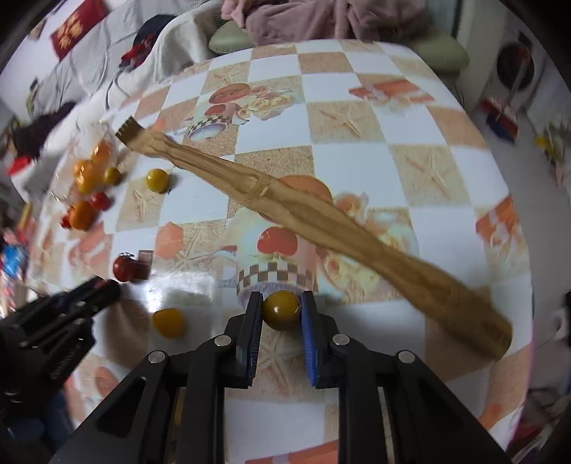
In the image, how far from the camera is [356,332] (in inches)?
4.68

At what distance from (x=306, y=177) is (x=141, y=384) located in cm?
15.7

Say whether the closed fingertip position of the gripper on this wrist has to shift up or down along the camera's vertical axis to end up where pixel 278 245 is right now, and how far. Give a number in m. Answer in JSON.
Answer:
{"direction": "up", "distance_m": 0.035}

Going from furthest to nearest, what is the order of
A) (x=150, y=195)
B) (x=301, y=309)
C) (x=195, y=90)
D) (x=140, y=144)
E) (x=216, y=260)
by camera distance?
1. (x=195, y=90)
2. (x=140, y=144)
3. (x=150, y=195)
4. (x=216, y=260)
5. (x=301, y=309)

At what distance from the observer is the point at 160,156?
0.19m

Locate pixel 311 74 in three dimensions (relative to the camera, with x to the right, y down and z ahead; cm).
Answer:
(3.7, -19.9, 20.1)

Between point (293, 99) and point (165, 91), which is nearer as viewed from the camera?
point (293, 99)

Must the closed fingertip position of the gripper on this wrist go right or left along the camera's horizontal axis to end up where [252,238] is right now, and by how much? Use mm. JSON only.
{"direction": "left", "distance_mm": 20}

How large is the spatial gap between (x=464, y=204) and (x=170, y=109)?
34.8 centimetres

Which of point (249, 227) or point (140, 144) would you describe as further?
point (140, 144)

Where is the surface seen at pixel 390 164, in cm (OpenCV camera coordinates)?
(8.7, -6.2, 14.9)

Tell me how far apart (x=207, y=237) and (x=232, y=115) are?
0.14 m

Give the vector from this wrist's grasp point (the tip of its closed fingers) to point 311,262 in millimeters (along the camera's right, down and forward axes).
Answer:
(19, -24, 8)

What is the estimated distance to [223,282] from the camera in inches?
5.63

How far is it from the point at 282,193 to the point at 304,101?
0.12m

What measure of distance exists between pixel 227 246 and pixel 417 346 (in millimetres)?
145

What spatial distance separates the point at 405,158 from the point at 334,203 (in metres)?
0.08

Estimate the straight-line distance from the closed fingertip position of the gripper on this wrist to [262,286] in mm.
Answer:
17

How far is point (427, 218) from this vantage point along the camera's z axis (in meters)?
0.13

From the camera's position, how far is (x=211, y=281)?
5.69 inches

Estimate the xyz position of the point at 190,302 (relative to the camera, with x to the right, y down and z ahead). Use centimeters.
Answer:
(-6.4, 4.1, 14.2)

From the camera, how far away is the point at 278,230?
0.485ft

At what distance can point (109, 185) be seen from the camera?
19.8 centimetres

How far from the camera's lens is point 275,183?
0.15m

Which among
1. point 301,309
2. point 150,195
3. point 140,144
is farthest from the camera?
point 140,144

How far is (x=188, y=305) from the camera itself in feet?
0.47
